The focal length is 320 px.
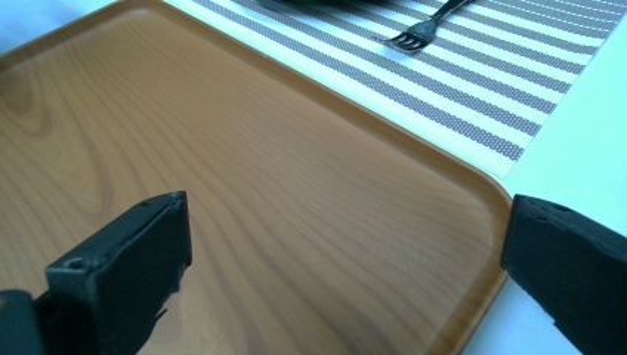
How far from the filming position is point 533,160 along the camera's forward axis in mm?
174

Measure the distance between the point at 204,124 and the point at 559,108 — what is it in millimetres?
220

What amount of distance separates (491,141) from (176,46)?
0.25 meters

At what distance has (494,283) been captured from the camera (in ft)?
0.43

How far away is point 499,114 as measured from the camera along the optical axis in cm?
19.5

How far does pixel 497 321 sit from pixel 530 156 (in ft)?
0.31

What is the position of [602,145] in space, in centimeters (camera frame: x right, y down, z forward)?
(15.8, -1.7, 17.4)

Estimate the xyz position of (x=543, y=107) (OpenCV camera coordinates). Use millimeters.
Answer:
(140, -43, 194)

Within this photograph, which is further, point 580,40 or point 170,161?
point 580,40

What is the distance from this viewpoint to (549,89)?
20.2cm

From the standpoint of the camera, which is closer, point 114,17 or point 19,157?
point 19,157

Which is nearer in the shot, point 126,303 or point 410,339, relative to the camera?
point 126,303

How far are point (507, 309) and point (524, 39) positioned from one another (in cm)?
20.1

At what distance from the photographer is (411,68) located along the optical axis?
22.6 cm

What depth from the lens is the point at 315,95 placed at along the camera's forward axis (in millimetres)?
207

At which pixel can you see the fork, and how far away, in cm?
(425, 27), 24.8 cm

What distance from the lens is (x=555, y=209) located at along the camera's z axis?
0.259 feet

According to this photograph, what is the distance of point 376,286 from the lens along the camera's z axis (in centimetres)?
14.0
